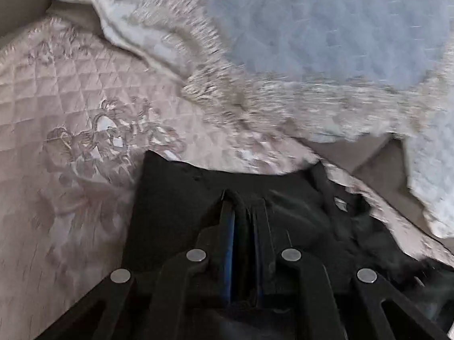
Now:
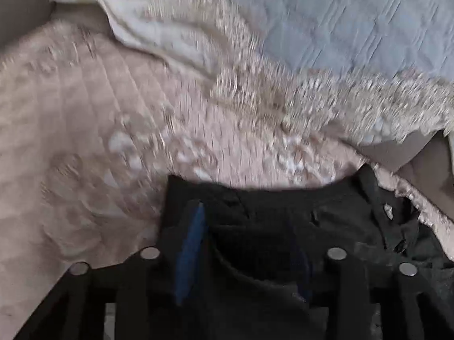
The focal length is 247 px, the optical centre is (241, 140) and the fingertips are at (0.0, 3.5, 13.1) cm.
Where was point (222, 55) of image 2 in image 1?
[194, 58]
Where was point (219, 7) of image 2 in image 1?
[196, 17]
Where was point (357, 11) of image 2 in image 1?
[315, 25]
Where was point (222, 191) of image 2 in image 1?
[189, 168]
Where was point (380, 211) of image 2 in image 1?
[331, 202]
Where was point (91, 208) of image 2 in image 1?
[80, 175]
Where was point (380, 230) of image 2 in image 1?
[330, 218]
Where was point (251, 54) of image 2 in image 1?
[219, 59]
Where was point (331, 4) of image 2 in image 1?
[292, 19]
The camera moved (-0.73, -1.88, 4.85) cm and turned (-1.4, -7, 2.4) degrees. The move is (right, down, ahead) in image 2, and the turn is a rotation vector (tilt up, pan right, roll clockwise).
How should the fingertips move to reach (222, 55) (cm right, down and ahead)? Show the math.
In image 1: (194, 58)
Lens distortion: small
With the camera's turn undone = (194, 58) rotated by (1.4, 7, -2.4) degrees = (221, 54)
Disparity in x = 221 - 222 = -1 px, too small to triangulate
Depth by eye ~ 27.9 cm
Right of the camera ~ -2.3 cm
Down from the camera ~ -10.1 cm
Offset = (right, down, depth) - fingertips = (-2.3, -10.1, 27.9) - (0.0, 3.5, 13.1) = (-2.3, -13.6, 14.8) cm
Would closing now pinch that exact spot? no
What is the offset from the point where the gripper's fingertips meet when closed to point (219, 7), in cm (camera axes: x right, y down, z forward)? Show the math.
In image 1: (196, 17)
Lens distortion: too large to triangulate
Depth by eye ~ 25.7 cm
Right of the camera ~ -2.5 cm
Down from the camera ~ -15.5 cm
Offset = (right, down, depth) - fingertips = (-2.5, -15.5, 25.7) - (0.0, 3.5, 13.1) = (-2.5, -19.0, 12.6) cm
Would closing now pinch that exact spot? no
